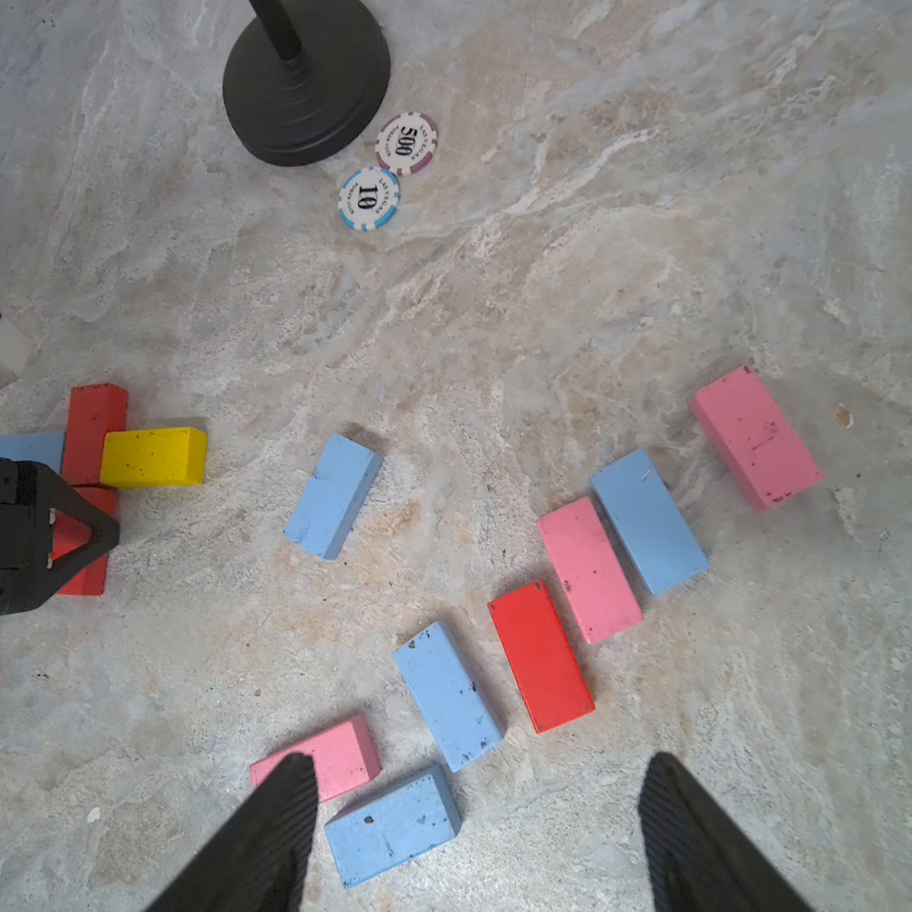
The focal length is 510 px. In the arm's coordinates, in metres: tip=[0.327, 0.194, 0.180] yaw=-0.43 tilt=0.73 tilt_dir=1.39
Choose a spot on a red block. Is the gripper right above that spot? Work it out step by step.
Red block: at (533, 638)
Where the gripper would land: (546, 677)
Gap right in the picture: about -0.005 m
Gap up in the picture: about 0.016 m
Picture right, in the arm's axes = (cos(yaw), sin(yaw)) = (cos(-0.43), sin(-0.43)) = (0.909, -0.417)
Picture up, in the arm's axes = (-sin(yaw), cos(yaw)) = (0.417, 0.909)
Move = gap right * picture right + gap up * picture up = -0.005 * (0.909, -0.417) + 0.016 * (0.417, 0.909) = (0.002, 0.017) m
Goal = tip + move = (0.327, 0.194) + (0.002, 0.017) = (0.329, 0.211) m
Length of the move = sqrt(0.002^2 + 0.017^2) = 0.017 m
Lined up (within 0.02 m)? 0.017 < 0.02, so yes
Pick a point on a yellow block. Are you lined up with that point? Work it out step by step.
Yellow block: at (148, 457)
Where the gripper would land: (546, 677)
Gap right in the picture: about -0.233 m
Gap up in the picture: about 0.109 m
Picture right, in the arm's axes = (cos(yaw), sin(yaw)) = (cos(-0.43), sin(-0.43)) = (0.909, -0.417)
Picture up, in the arm's axes = (-sin(yaw), cos(yaw)) = (0.417, 0.909)
Move = gap right * picture right + gap up * picture up = -0.233 * (0.909, -0.417) + 0.109 * (0.417, 0.909) = (-0.166, 0.196) m
Goal = tip + move = (0.327, 0.194) + (-0.166, 0.196) = (0.161, 0.390) m
Length of the move = sqrt((-0.166)^2 + 0.196^2) = 0.257 m
Lined up (within 0.02 m)? 0.257 >= 0.02, so no
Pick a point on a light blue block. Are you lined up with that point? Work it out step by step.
Light blue block: at (386, 831)
Where the gripper would land: (546, 677)
Gap right in the picture: about -0.076 m
Gap up in the picture: about -0.067 m
Picture right, in the arm's axes = (cos(yaw), sin(yaw)) = (cos(-0.43), sin(-0.43)) = (0.909, -0.417)
Picture up, in the arm's axes = (-sin(yaw), cos(yaw)) = (0.417, 0.909)
Move = gap right * picture right + gap up * picture up = -0.076 * (0.909, -0.417) + (-0.067) * (0.417, 0.909) = (-0.097, -0.029) m
Goal = tip + move = (0.327, 0.194) + (-0.097, -0.029) = (0.230, 0.165) m
Length of the move = sqrt((-0.097)^2 + (-0.029)^2) = 0.101 m
Lined up (within 0.02 m)? 0.101 >= 0.02, so no
